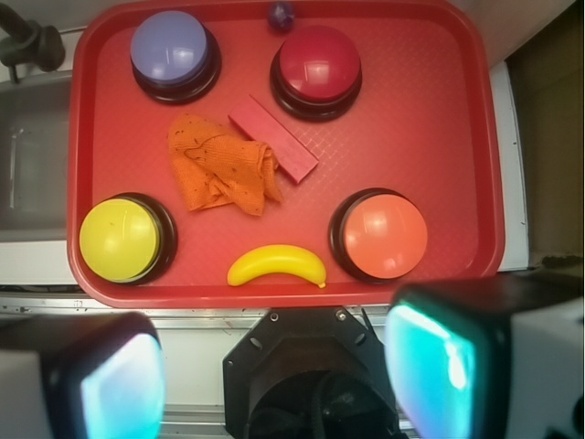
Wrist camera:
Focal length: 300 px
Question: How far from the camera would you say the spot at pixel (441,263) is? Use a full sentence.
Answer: In camera coordinates, the spot at pixel (441,263) has a depth of 288 mm.

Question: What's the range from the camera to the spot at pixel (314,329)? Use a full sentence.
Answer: The camera is separated from the spot at pixel (314,329) by 272 mm.

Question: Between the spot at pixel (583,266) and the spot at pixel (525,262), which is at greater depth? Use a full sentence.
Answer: For the spot at pixel (583,266) versus the spot at pixel (525,262), the deeper object is the spot at pixel (525,262).

